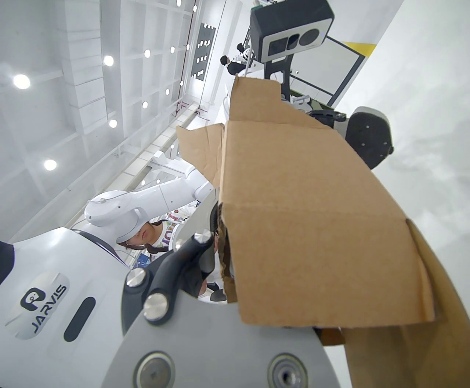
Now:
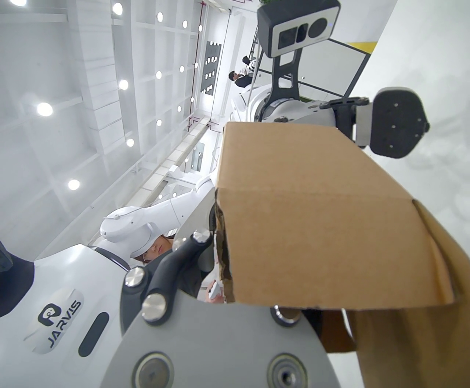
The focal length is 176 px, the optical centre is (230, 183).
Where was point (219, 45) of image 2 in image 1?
[213, 29]
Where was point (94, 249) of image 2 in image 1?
[79, 232]
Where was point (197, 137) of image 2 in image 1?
[185, 123]
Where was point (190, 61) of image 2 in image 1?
[181, 43]
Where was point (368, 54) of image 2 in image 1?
[362, 56]
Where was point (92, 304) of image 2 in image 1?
[78, 289]
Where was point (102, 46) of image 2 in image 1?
[88, 17]
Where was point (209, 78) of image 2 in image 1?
[200, 62]
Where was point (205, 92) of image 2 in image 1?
[195, 76]
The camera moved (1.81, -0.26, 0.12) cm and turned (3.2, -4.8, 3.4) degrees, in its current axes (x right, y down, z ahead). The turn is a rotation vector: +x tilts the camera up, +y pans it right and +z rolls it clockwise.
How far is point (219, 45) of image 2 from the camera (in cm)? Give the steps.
Match in image 1: (213, 29)
Lens distortion: too large to triangulate
Depth by eye ≈ 542.3 cm
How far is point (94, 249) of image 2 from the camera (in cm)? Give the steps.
Match in image 1: (79, 232)
Lens distortion: too large to triangulate
Depth by eye ≈ 39.6 cm
